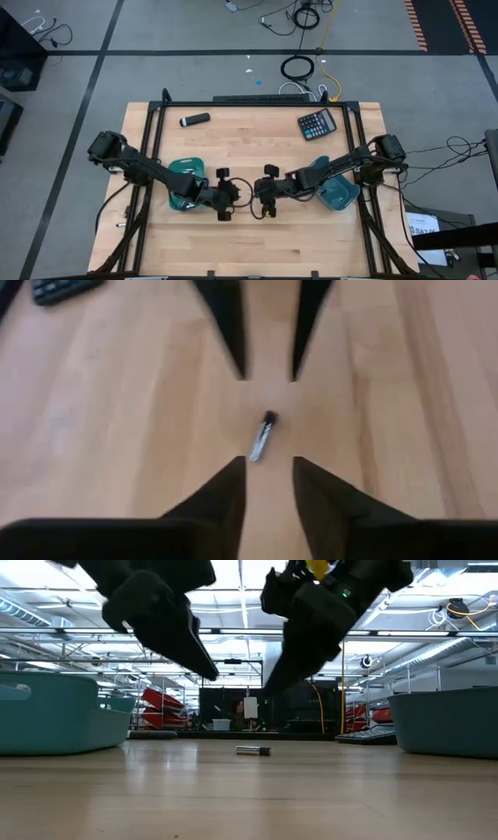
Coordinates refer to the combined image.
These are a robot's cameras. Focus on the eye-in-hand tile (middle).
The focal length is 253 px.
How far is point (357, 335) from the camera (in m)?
0.23
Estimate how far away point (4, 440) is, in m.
0.29
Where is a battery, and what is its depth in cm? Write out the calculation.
Pixel: (260, 435)
Endpoints: (253, 461), (273, 411)
Apparent size = √((273 - 253)² + (461 - 411)²) = 54 px
Actual size ≈ 4.6 cm
Depth = focal length × actual size / apparent size = 253 × 4.6 / 54 = 21.6 cm
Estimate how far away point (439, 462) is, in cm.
17.3
